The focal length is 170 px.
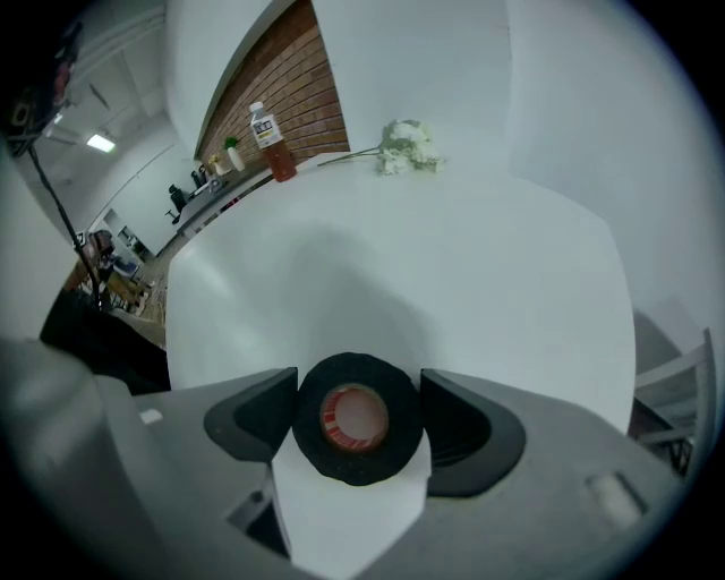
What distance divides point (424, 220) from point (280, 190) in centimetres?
37.4

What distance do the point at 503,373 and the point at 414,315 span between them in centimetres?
8.4

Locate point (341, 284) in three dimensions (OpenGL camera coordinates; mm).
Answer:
(-20, 5, -173)

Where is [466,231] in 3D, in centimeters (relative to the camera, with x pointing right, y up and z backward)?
(12.6, 7.0, -18.2)

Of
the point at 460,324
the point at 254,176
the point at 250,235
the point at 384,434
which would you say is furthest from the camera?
the point at 254,176

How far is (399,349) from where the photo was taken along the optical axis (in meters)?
0.127

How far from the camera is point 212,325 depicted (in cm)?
17.8

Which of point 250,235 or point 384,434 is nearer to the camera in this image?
point 384,434

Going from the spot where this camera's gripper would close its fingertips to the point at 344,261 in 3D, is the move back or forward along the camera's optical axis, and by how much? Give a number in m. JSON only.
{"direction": "forward", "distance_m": 0.085}

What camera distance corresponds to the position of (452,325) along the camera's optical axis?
0.128m

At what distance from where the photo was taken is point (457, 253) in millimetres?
167

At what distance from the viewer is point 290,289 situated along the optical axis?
184 mm

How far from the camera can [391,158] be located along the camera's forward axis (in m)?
0.282

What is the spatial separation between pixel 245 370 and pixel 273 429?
10.4cm

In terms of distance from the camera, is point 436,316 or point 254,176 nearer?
point 436,316

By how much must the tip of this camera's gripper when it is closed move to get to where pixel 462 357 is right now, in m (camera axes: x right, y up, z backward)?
(0.083, 0.002, -0.006)

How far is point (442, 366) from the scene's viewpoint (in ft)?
0.370

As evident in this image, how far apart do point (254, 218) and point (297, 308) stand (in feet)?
0.933

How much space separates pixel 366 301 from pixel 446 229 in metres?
0.135

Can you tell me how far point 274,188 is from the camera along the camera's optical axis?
1.319ft

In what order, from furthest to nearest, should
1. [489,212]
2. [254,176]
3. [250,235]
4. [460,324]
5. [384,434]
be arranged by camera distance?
[254,176], [250,235], [489,212], [460,324], [384,434]

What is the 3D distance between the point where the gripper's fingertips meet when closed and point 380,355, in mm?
30

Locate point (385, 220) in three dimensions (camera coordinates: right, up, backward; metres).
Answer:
(0.033, 0.094, -0.220)

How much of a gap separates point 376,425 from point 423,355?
0.066 m

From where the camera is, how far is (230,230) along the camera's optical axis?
31.7 cm

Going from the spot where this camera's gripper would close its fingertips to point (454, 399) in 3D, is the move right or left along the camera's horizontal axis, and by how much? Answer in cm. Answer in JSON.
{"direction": "right", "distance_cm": 4.6}

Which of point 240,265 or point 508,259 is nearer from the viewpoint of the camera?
point 508,259
